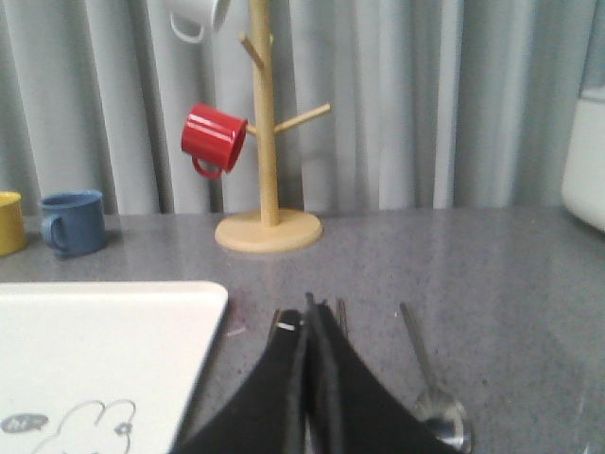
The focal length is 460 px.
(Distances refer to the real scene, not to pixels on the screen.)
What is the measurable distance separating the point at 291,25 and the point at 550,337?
0.509m

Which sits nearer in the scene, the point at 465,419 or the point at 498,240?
the point at 465,419

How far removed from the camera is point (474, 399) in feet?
1.066

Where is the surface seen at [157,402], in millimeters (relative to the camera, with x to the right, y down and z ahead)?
(-100, 131, 330)

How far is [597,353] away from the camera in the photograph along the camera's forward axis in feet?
1.209

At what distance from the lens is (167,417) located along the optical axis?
1.034 ft

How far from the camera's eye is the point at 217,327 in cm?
41.0

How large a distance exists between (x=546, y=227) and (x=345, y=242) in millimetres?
279

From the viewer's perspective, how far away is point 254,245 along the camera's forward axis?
23.10 inches

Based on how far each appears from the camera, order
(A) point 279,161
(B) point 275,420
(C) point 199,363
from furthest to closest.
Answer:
(A) point 279,161 > (C) point 199,363 > (B) point 275,420

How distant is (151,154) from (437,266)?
47.3cm

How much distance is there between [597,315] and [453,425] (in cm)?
21.1

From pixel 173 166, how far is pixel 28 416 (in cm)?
46.3

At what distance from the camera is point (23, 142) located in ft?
2.433

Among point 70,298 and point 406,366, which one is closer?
point 406,366

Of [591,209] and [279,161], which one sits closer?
[591,209]

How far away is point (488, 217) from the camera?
27.31 inches

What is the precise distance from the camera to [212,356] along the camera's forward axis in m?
0.383

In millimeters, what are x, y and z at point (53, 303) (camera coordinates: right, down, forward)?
(-249, 88, 475)

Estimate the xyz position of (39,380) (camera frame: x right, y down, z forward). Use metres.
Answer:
(-0.198, 0.125, 0.358)

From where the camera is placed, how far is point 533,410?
12.37 inches

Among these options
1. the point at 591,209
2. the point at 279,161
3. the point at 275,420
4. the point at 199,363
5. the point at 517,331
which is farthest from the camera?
the point at 279,161

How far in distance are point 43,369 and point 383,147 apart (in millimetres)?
523
